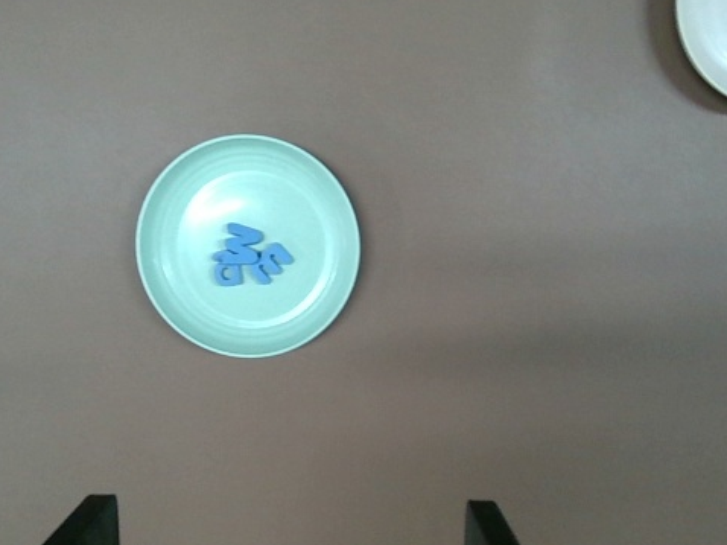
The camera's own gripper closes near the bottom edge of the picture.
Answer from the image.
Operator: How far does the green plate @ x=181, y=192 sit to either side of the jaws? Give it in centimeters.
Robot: 12.5 centimeters to the left
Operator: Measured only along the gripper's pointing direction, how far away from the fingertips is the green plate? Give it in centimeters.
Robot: approx. 38.3 centimeters
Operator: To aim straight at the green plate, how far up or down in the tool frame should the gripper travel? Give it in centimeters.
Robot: 13.2 centimeters up
